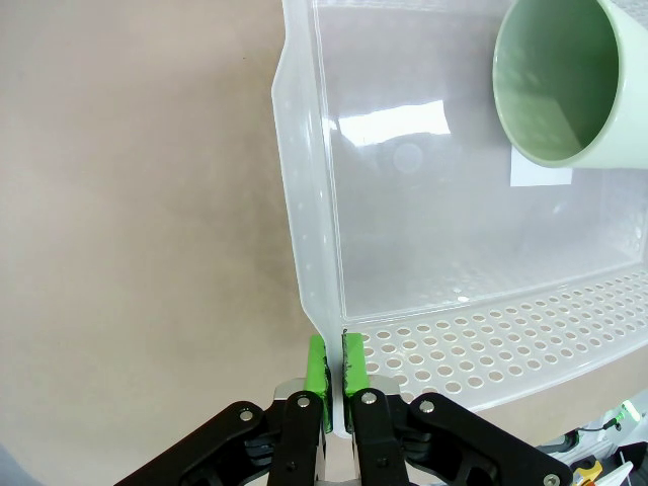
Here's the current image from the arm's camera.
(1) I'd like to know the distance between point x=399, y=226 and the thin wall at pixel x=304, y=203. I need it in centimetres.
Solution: 9.9cm
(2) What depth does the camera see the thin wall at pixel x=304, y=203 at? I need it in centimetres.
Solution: 10.2cm
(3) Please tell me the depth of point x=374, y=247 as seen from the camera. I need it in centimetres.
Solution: 19.4cm
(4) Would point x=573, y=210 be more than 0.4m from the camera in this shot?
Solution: No
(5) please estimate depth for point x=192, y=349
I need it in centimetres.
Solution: 20.8cm
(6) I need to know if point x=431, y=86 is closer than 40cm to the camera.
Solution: Yes
